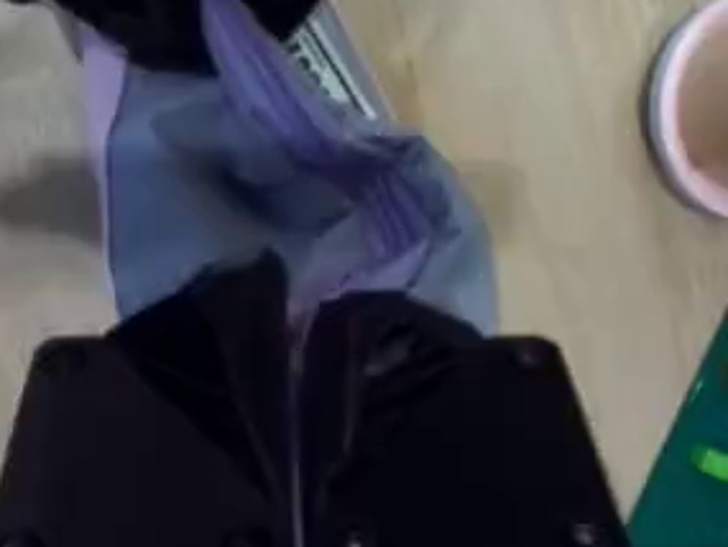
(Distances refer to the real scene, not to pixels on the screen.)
As the crow flies, the spot at pixel [473, 476] to the spot at pixel [713, 26] is 241 millimeters.
Going straight from the spot at pixel [642, 190] to the spot at pixel [54, 435] covers 256 millimeters.
The picture puts the spot at pixel [246, 21] at a depth of 220 millimeters.
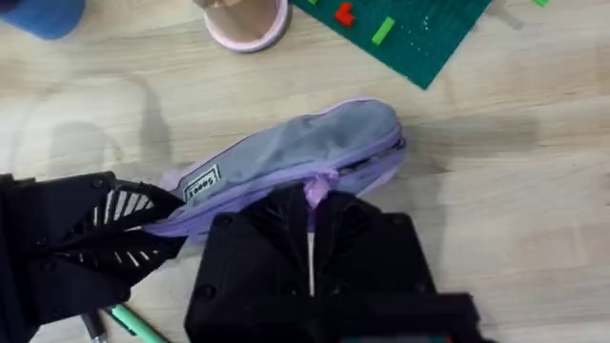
As the crow flies, the spot at pixel [172, 145] to the spot at pixel [79, 177] is 120 millimeters.
Going straight from the spot at pixel [89, 295] to the spot at pixel [587, 41] covers 427 millimeters.
The picture puts the spot at pixel [498, 276] at a depth of 296 millimeters.
